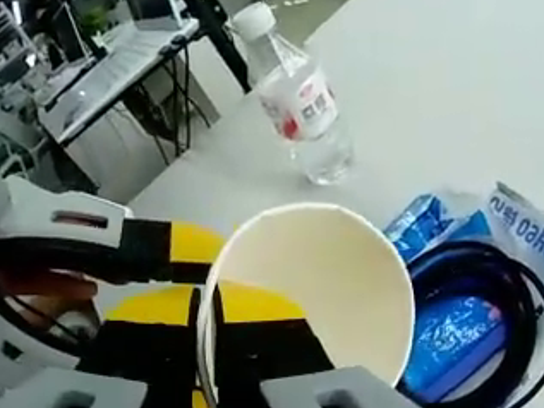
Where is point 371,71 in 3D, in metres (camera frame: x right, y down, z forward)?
(0.136, -0.165, 0.440)

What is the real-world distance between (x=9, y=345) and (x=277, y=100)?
24.6 cm

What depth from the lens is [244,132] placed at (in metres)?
0.487

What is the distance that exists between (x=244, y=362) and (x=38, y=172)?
243.4 centimetres

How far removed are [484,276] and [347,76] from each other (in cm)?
34.3

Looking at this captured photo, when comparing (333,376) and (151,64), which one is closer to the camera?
(333,376)

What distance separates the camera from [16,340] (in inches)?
4.19

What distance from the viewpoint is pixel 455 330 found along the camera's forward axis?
18.9 cm

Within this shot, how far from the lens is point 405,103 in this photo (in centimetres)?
36.6

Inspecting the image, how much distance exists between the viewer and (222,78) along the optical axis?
183.4 centimetres

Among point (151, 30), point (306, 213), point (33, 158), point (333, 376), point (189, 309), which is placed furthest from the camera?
point (33, 158)

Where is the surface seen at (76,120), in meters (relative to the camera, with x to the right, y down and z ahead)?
(-0.271, -0.109, 0.442)

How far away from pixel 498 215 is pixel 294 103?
18.0 cm

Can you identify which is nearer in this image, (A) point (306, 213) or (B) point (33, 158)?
(A) point (306, 213)

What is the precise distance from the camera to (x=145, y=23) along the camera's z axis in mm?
604

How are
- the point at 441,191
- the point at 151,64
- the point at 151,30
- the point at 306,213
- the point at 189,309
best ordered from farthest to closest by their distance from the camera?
the point at 151,30, the point at 151,64, the point at 441,191, the point at 306,213, the point at 189,309

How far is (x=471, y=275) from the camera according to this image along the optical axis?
0.195 m

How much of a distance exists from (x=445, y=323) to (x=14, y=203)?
238mm

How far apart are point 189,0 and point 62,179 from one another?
1.800 meters

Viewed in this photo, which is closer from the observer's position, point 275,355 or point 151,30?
point 275,355

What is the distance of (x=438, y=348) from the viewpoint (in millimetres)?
187

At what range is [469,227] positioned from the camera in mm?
205

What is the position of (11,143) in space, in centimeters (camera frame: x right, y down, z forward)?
(-189.1, -36.6, 213.0)
